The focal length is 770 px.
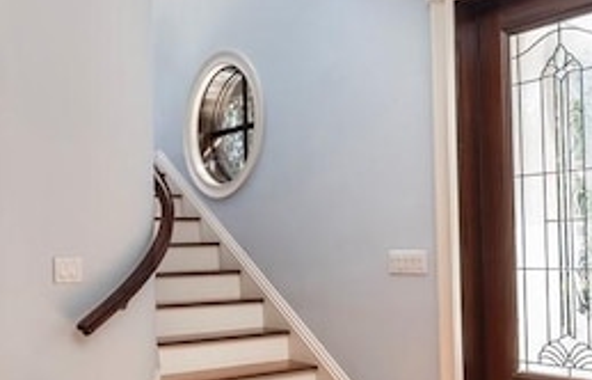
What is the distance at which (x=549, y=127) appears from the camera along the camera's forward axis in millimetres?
3406

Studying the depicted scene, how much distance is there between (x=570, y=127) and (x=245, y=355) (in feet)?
6.90

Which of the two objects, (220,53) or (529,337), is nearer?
(529,337)

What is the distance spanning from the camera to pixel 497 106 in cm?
360

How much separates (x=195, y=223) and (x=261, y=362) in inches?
57.2

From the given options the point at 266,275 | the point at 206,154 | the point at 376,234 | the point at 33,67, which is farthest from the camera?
the point at 206,154

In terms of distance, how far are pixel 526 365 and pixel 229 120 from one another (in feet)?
9.17

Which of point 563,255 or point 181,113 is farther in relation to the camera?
point 181,113

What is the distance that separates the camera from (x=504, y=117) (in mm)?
3564

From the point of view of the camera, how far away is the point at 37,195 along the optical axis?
3156 mm

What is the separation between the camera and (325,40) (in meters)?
4.35

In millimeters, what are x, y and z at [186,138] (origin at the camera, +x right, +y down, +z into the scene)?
(-821, -375, 5746)

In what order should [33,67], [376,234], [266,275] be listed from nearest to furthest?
[33,67] < [376,234] < [266,275]

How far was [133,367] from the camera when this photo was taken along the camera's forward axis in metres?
3.41

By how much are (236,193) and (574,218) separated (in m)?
2.40

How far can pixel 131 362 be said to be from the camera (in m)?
3.40

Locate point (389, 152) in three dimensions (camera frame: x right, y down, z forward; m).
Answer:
(0.46, -0.18, 3.90)

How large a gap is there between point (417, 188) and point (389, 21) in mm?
857

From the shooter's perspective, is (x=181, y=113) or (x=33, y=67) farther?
(x=181, y=113)

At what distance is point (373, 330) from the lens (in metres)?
3.96

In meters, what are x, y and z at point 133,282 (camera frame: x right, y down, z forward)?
(-0.70, 0.40, 3.27)

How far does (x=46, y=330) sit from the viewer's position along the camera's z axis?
3.14 meters

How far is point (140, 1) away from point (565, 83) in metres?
1.90
